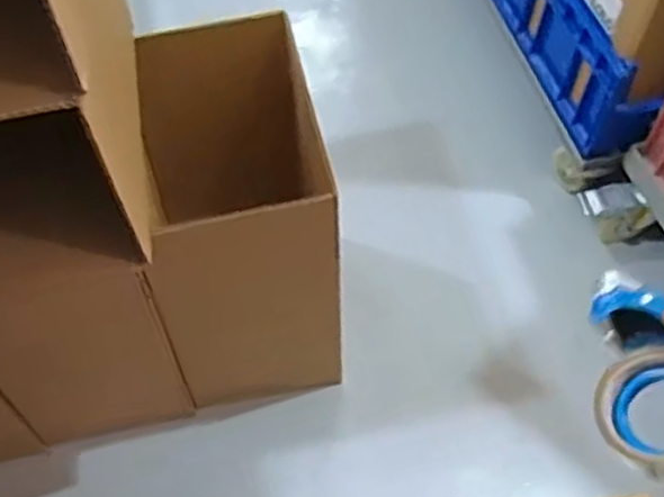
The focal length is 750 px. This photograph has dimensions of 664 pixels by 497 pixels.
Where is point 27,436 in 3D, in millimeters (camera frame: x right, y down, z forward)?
(-382, 236, 898)

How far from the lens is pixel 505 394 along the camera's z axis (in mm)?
977

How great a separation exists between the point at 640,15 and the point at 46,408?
87.2cm

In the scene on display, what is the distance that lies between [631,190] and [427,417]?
43.0 centimetres

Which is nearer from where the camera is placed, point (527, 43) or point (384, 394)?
point (384, 394)

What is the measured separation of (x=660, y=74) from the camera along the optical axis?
997 millimetres

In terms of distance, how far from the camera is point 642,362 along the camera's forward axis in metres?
0.58

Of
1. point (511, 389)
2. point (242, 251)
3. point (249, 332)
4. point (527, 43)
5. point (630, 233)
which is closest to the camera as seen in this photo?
point (242, 251)

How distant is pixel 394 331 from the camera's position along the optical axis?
100.0 centimetres

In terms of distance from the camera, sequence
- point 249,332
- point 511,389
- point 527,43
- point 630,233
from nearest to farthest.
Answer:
point 249,332, point 511,389, point 630,233, point 527,43

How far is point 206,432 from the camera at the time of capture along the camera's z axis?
0.98m

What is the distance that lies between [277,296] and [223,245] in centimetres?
11.3

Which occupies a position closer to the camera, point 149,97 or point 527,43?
point 149,97

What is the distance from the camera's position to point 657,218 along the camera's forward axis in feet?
3.42

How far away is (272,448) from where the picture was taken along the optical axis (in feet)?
3.20

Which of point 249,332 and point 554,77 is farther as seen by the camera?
point 554,77

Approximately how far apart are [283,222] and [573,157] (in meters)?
0.59

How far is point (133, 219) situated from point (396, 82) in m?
0.81

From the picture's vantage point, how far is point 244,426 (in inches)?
38.81

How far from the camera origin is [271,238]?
0.75m

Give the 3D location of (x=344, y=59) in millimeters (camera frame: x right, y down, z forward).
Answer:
(21, -350, 1451)

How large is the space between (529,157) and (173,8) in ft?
2.68

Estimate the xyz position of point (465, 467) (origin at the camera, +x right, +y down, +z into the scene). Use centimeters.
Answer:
(16.9, 28.0, 94.4)
